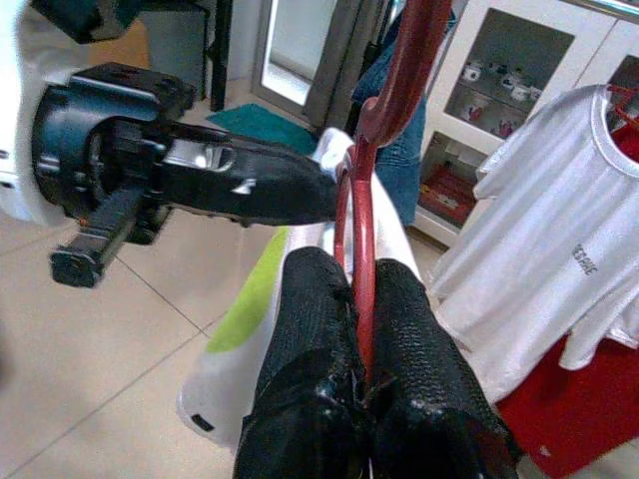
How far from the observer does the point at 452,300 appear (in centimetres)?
82.2

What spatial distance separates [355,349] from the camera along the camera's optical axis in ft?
0.21

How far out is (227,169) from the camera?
139 mm

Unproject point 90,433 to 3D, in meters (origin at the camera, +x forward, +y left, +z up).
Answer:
(0.835, 0.470, -0.409)

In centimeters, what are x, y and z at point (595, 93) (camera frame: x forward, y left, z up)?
(62.8, -43.7, 22.5)

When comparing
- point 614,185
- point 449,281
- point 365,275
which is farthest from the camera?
point 449,281

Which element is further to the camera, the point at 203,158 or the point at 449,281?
the point at 449,281

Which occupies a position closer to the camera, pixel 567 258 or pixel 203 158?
pixel 203 158

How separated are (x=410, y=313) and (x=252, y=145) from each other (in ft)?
0.32

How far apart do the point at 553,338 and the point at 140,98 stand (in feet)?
2.34

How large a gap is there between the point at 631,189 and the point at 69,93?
66.7 cm

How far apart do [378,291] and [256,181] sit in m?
0.08

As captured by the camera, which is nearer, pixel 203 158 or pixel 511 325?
pixel 203 158

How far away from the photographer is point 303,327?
66 millimetres

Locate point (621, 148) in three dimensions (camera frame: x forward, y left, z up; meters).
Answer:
(0.586, -0.446, 0.130)

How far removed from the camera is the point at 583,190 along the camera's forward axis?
61.3 cm

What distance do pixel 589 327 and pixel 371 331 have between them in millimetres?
667

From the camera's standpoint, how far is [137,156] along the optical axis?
0.439ft

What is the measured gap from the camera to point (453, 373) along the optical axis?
0.198ft

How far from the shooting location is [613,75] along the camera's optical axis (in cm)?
94.2

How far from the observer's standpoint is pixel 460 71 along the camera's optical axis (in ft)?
3.71

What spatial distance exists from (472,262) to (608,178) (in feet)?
0.91

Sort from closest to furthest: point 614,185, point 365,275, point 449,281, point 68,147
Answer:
point 365,275
point 68,147
point 614,185
point 449,281
